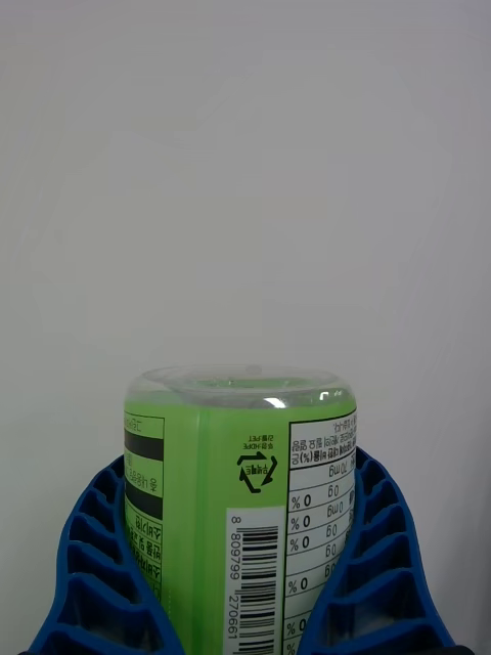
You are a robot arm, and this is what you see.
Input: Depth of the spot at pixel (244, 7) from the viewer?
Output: approx. 25.9 cm
